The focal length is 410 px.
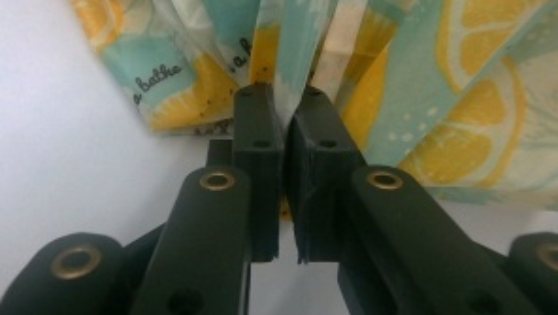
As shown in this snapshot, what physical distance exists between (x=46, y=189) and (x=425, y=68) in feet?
0.342

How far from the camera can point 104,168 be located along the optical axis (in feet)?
0.375

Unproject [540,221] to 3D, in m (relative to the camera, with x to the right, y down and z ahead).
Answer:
(0.071, 0.017, 0.118)

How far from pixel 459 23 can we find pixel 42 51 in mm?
121

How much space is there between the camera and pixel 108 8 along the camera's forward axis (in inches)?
5.15

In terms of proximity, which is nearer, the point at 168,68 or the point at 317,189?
the point at 317,189

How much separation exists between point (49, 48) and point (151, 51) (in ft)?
0.125

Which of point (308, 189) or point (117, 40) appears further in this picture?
point (117, 40)

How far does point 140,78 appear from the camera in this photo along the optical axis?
0.122m

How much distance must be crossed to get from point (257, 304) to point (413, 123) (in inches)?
2.37

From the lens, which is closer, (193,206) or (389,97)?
(193,206)

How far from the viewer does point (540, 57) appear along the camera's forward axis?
9.8 cm

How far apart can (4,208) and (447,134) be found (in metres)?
0.119

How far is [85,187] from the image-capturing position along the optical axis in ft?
0.366

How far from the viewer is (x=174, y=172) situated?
11.7 cm

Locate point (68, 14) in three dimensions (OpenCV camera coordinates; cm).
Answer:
(-7.2, -4.9, 13.1)

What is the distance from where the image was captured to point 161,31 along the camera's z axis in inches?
4.74

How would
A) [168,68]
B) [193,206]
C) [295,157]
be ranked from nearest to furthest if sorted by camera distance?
[193,206], [295,157], [168,68]

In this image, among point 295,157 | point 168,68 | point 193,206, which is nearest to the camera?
point 193,206

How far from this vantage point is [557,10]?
94mm

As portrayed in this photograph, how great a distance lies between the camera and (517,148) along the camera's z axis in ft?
0.344

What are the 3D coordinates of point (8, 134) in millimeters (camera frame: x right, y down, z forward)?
(-80, -7, 114)
